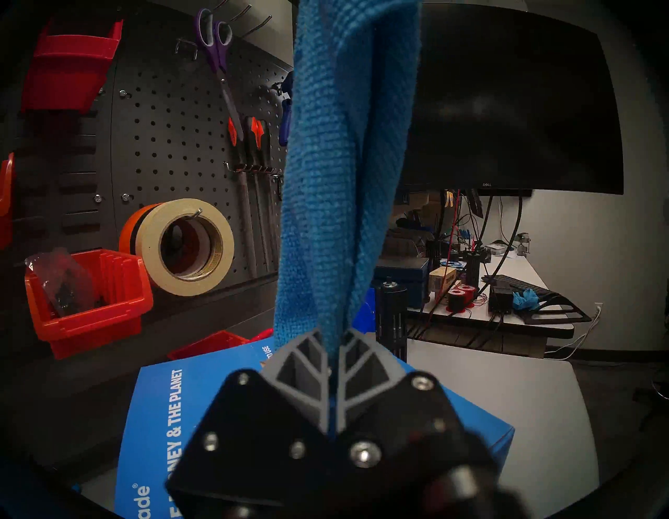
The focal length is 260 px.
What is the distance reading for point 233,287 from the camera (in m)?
0.482

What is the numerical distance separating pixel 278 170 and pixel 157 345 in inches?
16.30

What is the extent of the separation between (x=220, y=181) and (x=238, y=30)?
18.77 inches

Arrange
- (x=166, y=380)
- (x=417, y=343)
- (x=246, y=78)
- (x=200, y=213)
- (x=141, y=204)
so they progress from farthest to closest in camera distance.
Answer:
(x=417, y=343), (x=246, y=78), (x=141, y=204), (x=200, y=213), (x=166, y=380)

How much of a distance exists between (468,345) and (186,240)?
31.23 inches

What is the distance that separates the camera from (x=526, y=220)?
181.9cm

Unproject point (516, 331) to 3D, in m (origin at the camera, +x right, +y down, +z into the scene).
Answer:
(0.543, 0.209, 0.694)

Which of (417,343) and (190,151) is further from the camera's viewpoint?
(417,343)

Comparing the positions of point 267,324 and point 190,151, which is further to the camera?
point 267,324

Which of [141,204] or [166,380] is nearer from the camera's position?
[166,380]

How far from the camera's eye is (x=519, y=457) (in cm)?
29.1

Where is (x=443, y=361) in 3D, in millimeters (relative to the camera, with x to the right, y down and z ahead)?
(254, 233, 568)

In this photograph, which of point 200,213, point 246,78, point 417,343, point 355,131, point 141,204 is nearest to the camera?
point 355,131

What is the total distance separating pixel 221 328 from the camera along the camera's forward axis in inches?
18.21

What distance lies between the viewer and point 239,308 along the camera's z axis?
0.498 metres

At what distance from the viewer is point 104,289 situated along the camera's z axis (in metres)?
0.262

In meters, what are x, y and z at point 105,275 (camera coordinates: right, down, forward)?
(-0.261, 0.017, 0.253)

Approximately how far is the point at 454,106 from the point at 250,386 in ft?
1.651

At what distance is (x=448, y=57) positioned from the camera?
15.04 inches

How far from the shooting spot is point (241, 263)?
19.44 inches

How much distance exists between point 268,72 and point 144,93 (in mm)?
301

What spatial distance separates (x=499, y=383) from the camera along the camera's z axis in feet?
1.520

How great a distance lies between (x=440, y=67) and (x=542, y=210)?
1.965 m
